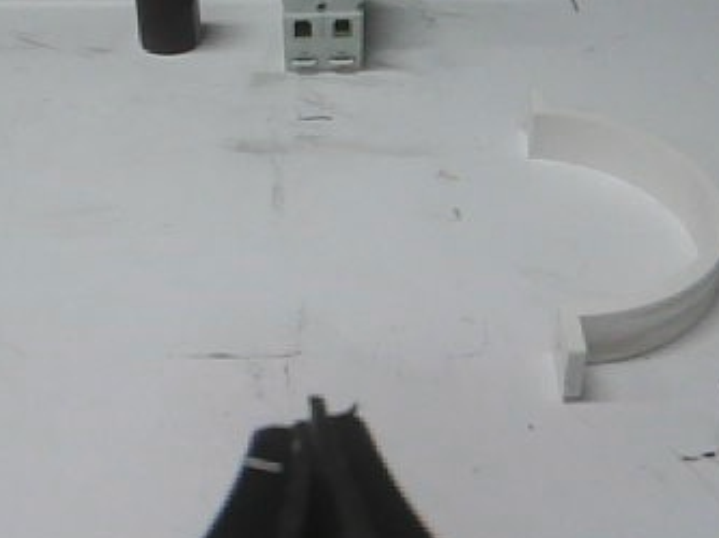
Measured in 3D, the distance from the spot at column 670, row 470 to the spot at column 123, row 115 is 267 mm.
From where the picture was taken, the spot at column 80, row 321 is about 348 mm away.
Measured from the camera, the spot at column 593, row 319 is 324 mm away.
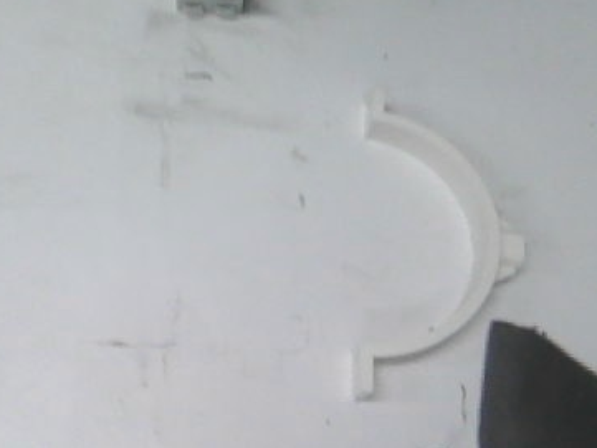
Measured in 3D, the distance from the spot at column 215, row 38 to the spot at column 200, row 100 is 38 mm.
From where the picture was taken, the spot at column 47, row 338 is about 353 mm away.
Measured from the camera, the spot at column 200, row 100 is 408 mm away.
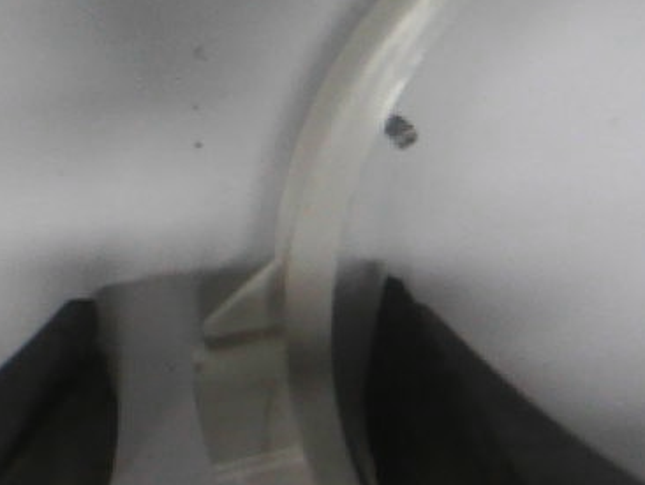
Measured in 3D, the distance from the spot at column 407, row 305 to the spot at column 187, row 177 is 35 mm.
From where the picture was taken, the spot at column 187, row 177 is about 120 mm away.
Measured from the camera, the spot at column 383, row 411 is 120 mm away.
